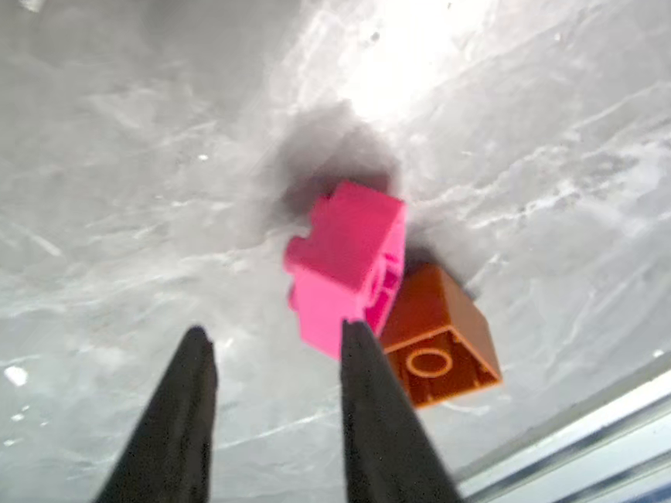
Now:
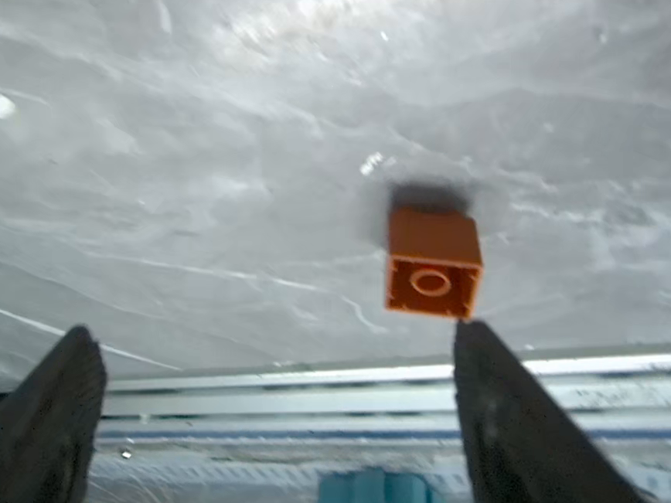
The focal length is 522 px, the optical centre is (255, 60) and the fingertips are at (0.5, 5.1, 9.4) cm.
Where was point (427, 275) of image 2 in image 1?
[419, 356]
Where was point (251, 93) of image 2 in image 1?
[160, 264]
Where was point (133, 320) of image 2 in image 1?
[265, 502]
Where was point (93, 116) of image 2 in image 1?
[77, 347]
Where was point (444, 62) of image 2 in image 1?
[271, 145]
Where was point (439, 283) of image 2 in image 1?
[439, 359]
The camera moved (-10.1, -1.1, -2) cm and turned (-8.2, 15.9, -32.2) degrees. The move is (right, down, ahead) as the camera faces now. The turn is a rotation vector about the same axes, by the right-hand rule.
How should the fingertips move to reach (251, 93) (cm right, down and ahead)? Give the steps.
Match in image 1: (160, 264)
Lens distortion: small
Corrected for the turn = (160, 264) rotated by (8.2, -15.9, 32.2) degrees = (-73, 75)
Disparity in x = -73 - 251 = -324 px
Pixels from centre = -73 - 255 = -328 px
Depth = (focal length * move right - pixels from centre * move ahead) / disparity = (522 * (-10.1) - (-328) * (-2)) / (-324) = (-5272.2 - 656) / (-324) = -5928.2 / (-324) = 18.3 cm
Right of the camera = (x - centre x) * depth / focal length = (251 - 255) * 18.3 / 522 = -0.1 cm
Down from the camera = (y - centre y) * depth / focal length = (93 - 60) * 18.3 / 522 = 1.2 cm
From the fingertips = (right, down, depth) - fingertips = (-0.1, 1.2, 18.3) - (0.5, 5.1, 9.4) = (-0.6, -3.9, 8.9) cm
Between the fingers? no
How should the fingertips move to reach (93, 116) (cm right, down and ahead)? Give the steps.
Match in image 1: (77, 347)
Lens distortion: small
Corrected for the turn = (77, 347) rotated by (8.2, -15.9, 32.2) degrees = (-215, 107)
Disparity in x = -215 - 93 = -308 px
Pixels from centre = -215 - 255 = -470 px
Depth = (focal length * move right - pixels from centre * move ahead) / disparity = (522 * (-10.1) - (-470) * (-2)) / (-308) = (-5272.2 - 940) / (-308) = -6212.2 / (-308) = 20.2 cm
Right of the camera ~ -6.3 cm
Down from the camera ~ 2.0 cm
From the fingertips = (right, down, depth) - fingertips = (-6.3, 2.0, 20.2) - (0.5, 5.1, 9.4) = (-6.8, -3.1, 10.8) cm
Between the fingers? no
